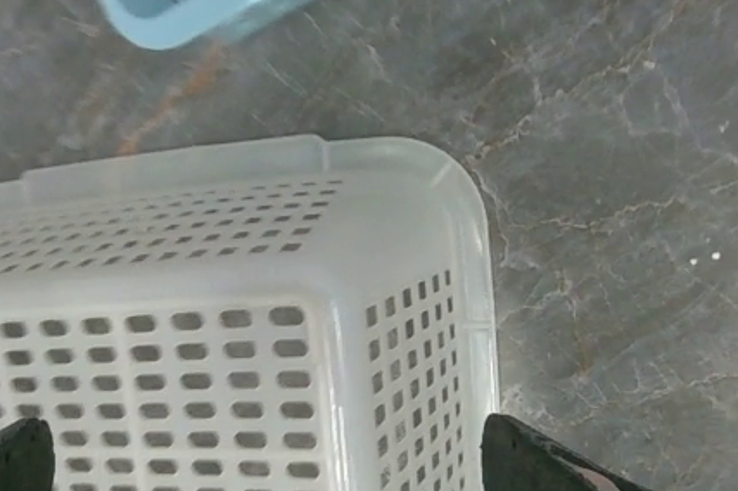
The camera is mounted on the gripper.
How far forward, along the gripper's axis, is the white basket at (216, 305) from the tips of the jaws? -> about 6.8 cm
I need to line up with the white basket. How far sideways? -> 1.4 cm to the left
